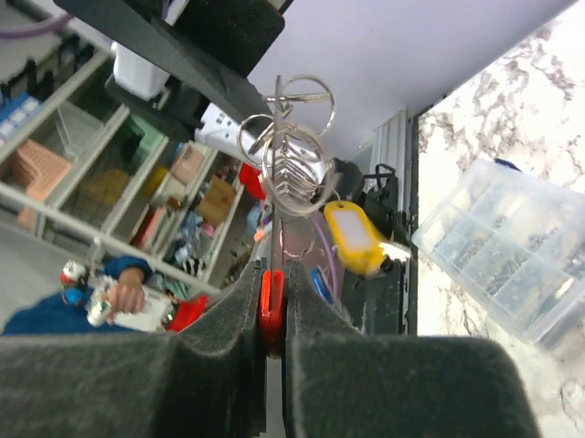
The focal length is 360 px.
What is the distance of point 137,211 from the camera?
2167 millimetres

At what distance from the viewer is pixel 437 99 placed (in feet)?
2.38

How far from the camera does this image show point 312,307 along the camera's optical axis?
9.2 centimetres

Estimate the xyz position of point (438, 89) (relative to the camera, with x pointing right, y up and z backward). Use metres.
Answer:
(0.284, 0.262, -0.707)

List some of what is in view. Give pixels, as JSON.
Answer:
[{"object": "red band", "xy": [271, 304]}, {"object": "grey plate", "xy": [285, 195]}, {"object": "blue tag", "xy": [320, 286]}, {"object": "keys", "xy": [356, 239]}]

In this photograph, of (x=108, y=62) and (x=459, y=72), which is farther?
(x=108, y=62)

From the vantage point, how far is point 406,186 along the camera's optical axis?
0.62 meters

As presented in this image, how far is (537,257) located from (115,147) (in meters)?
2.39

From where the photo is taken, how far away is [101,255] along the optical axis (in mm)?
2022

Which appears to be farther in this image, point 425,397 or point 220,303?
point 220,303

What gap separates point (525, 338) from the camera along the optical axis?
304 millimetres

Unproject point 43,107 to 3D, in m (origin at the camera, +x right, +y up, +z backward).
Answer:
(-1.388, 0.631, -1.951)

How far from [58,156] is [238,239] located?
114.6cm

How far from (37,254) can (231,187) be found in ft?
4.05

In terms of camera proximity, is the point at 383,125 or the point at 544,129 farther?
the point at 383,125

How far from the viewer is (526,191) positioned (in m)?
0.36

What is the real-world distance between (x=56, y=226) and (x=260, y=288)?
243.3 cm

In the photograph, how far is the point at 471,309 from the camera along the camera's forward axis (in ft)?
1.30
